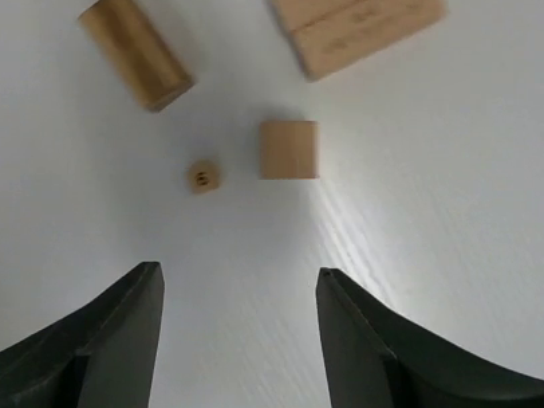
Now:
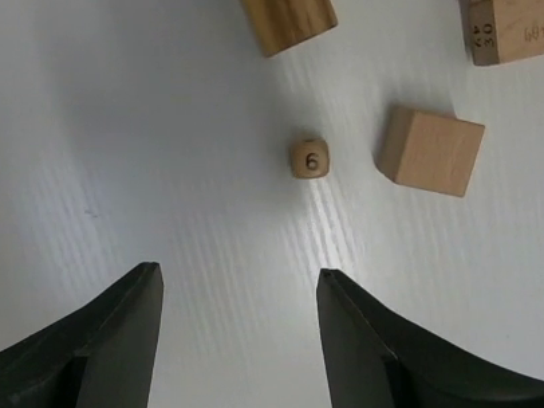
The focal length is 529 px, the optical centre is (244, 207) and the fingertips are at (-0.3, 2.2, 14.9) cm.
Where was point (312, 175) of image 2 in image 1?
[206, 189]
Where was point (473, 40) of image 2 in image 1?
[302, 65]
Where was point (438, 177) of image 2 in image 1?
[293, 168]
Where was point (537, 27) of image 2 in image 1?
[332, 44]
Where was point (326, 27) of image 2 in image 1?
[184, 80]
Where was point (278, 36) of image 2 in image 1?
[148, 95]
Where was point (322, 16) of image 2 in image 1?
[175, 73]
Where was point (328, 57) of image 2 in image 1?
[203, 100]
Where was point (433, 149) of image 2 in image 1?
[283, 148]
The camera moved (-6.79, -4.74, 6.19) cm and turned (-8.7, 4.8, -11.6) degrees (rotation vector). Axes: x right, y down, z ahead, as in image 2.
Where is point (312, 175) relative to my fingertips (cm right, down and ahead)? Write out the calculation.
Match in image 1: (206, 189)
Lens distortion: small
Without the rotation = (206, 189) rotated by (8.7, -4.8, 11.6) degrees = (173, 95)
Parallax in x = 173 - 312 = -139 px
Pixels from centre = 173 - 244 = -71 px
Depth = (focal length × move right - pixels from centre × move ahead) / parallax = (529 × (-6.79) - (-71) × 6.19) / (-139) = (-3591.91 - (-439.49)) / (-139) = -3152.42 / (-139) = 22.7 cm
Right of the camera = (x - centre x) × depth / focal length = (312 - 244) × 22.7 / 529 = 2.9 cm
Down from the camera = (y - centre y) × depth / focal length = (175 - 207) × 22.7 / 529 = -1.4 cm
Offset = (right, down, depth) - fingertips = (2.9, -1.4, 22.7) - (-0.3, 2.2, 14.9) = (3.2, -3.6, 7.8) cm
Would closing now pinch that exact spot? no
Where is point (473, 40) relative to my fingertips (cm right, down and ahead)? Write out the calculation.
Match in image 1: (302, 65)
Lens distortion: small
Without the rotation = (302, 65) rotated by (8.7, -4.8, 11.6) degrees = (296, -12)
Parallax in x = 296 - 473 = -177 px
Pixels from centre = 296 - 244 = 52 px
Depth = (focal length × move right - pixels from centre × move ahead) / parallax = (529 × (-6.79) - 52 × 6.19) / (-177) = (-3591.91 - 321.88) / (-177) = -3913.79 / (-177) = 22.1 cm
Right of the camera = (x - centre x) × depth / focal length = (473 - 244) × 22.1 / 529 = 9.6 cm
Down from the camera = (y - centre y) × depth / focal length = (40 - 207) × 22.1 / 529 = -7.0 cm
Offset = (right, down, depth) - fingertips = (9.6, -7.0, 22.1) - (-0.3, 2.2, 14.9) = (9.9, -9.2, 7.2) cm
Would closing now pinch that exact spot? no
